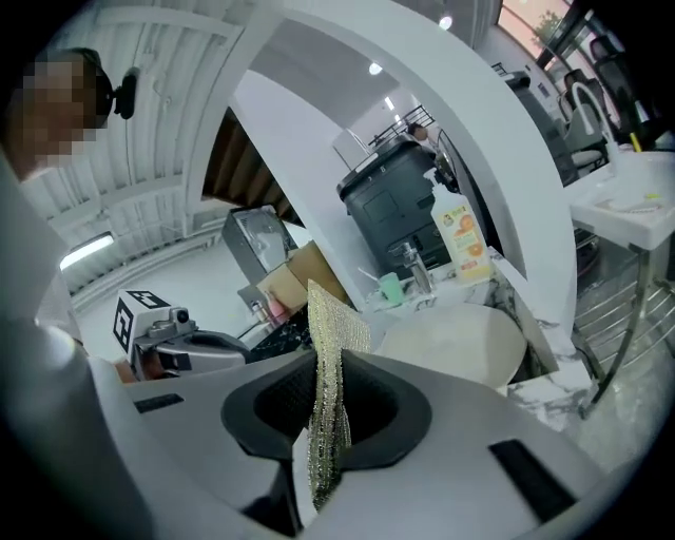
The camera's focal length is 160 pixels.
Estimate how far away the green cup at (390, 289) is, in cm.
55.0
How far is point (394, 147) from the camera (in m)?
0.61
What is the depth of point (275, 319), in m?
1.06
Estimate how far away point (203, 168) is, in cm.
133.1
